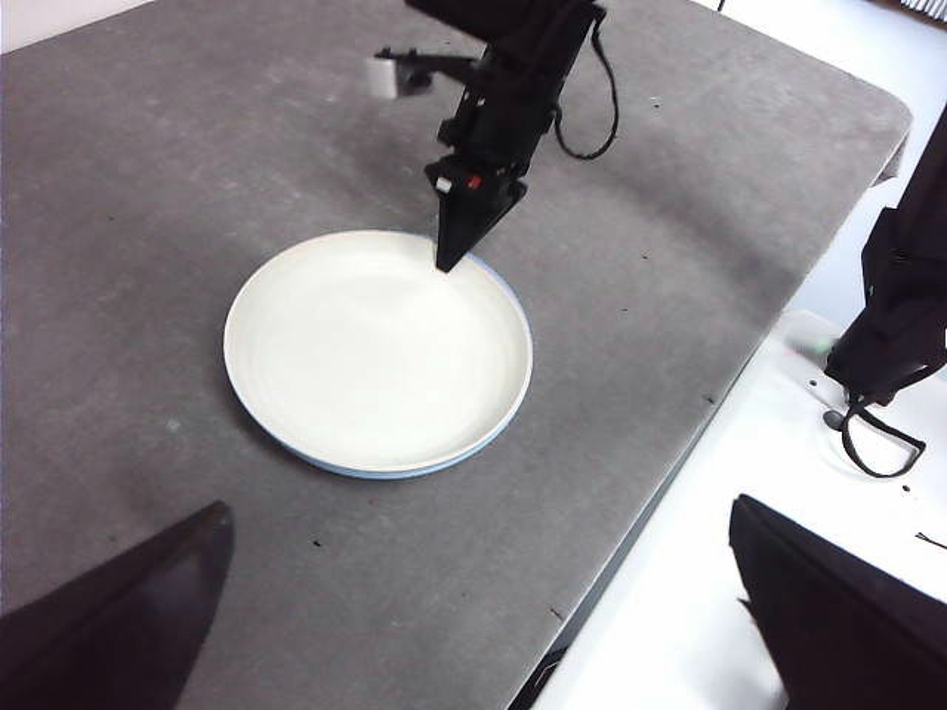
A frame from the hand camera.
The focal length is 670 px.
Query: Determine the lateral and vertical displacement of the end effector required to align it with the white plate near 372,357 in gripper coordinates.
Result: Left: 0.087 metres, then down: 0.109 metres.
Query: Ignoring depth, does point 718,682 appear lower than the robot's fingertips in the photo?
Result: Yes.
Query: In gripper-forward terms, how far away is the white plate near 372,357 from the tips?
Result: 0.374 metres.
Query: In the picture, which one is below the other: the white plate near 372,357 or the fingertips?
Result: The fingertips.
